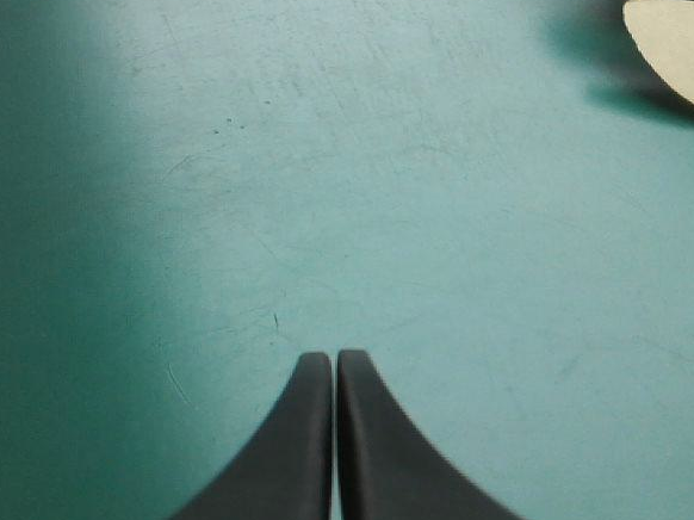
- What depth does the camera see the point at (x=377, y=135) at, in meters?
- 0.379 meters.
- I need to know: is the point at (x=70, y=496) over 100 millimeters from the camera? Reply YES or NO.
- YES.
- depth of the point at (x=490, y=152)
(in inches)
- That's 14.9 inches.
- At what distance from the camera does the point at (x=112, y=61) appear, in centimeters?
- Somewhere near 40.1 centimeters.
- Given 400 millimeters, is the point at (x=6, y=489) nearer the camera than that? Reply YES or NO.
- YES.
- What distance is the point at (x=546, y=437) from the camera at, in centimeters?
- I'd say 27.4 centimeters.
